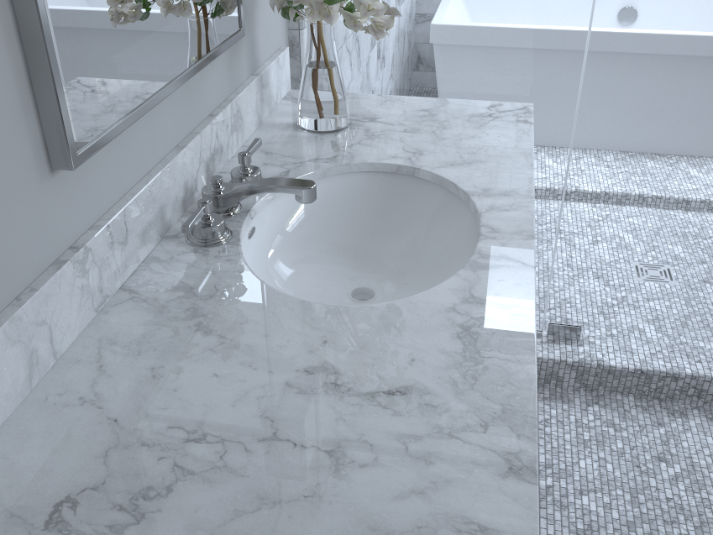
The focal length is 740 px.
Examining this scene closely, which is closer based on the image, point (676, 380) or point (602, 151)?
point (676, 380)

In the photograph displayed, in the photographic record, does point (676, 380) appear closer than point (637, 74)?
Yes

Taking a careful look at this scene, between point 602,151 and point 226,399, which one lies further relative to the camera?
point 602,151

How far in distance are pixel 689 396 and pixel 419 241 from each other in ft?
3.91

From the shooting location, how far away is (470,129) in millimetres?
1688

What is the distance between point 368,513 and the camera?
2.49 ft

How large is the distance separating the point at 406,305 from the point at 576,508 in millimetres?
1066

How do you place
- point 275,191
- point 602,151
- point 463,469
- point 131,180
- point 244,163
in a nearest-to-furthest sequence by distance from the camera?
1. point 463,469
2. point 131,180
3. point 275,191
4. point 244,163
5. point 602,151

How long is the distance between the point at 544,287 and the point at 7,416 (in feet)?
11.3

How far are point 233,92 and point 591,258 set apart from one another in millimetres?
2936

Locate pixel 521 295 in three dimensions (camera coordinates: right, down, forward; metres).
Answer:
(0.24, 0.04, 1.11)

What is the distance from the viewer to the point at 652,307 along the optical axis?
3.78m

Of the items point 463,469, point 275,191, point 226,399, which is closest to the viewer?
point 463,469

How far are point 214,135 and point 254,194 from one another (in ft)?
0.72

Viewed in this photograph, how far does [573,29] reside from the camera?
185 inches

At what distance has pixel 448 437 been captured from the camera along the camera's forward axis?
0.85 m

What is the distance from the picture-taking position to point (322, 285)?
1401mm

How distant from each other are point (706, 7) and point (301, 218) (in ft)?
15.2

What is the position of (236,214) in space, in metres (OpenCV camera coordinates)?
(-0.22, -0.09, 1.33)

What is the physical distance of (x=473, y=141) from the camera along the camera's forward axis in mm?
1628

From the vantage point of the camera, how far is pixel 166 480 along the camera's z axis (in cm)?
80

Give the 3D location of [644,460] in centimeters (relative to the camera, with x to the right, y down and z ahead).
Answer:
(77, 52, 200)

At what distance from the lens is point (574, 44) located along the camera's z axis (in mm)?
4686
